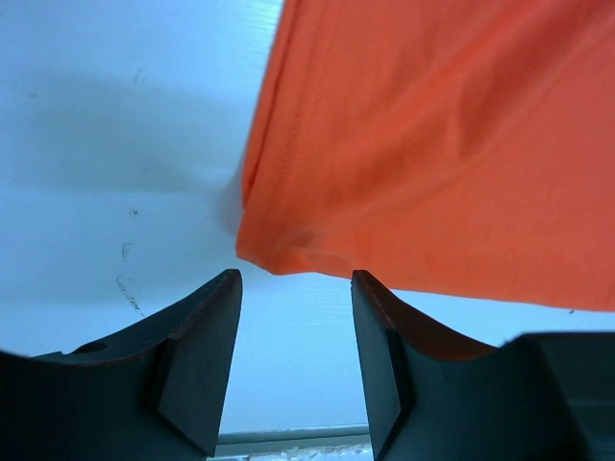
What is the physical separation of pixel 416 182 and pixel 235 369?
6.15 inches

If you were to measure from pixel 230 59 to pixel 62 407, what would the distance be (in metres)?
0.141

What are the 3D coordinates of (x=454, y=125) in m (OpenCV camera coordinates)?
(0.070, -0.054, 0.182)

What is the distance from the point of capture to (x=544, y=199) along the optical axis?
0.214 m

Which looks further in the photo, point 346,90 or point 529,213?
point 529,213

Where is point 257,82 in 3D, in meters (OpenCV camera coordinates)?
(-0.023, -0.065, 0.159)

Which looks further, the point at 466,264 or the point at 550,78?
the point at 466,264

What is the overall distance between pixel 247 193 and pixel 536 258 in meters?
0.185

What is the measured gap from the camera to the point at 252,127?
0.549ft

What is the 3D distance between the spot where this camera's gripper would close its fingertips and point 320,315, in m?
0.084

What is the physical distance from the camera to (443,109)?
177 millimetres

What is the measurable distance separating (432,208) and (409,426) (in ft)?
0.497

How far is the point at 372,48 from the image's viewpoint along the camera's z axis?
0.521 ft

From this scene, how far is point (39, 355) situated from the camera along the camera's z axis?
200mm

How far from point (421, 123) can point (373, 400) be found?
13.1cm

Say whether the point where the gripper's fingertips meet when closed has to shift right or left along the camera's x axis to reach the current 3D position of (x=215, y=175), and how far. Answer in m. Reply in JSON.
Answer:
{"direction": "left", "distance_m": 0.038}

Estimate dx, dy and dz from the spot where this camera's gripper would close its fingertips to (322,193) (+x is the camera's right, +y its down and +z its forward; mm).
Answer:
(12, -37, 35)

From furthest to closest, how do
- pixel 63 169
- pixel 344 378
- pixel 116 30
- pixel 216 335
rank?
pixel 344 378, pixel 63 169, pixel 116 30, pixel 216 335

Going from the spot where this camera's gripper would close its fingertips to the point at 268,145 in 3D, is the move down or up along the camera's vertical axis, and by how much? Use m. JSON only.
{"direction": "up", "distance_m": 0.057}

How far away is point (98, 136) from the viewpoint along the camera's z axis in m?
0.158

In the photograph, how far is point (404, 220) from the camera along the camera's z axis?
0.203 m

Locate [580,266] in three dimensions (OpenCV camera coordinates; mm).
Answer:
(179, 20, 245)

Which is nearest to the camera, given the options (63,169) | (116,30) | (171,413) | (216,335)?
(171,413)

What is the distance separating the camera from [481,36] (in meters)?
0.165

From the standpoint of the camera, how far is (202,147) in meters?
0.168

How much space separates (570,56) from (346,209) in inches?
5.04
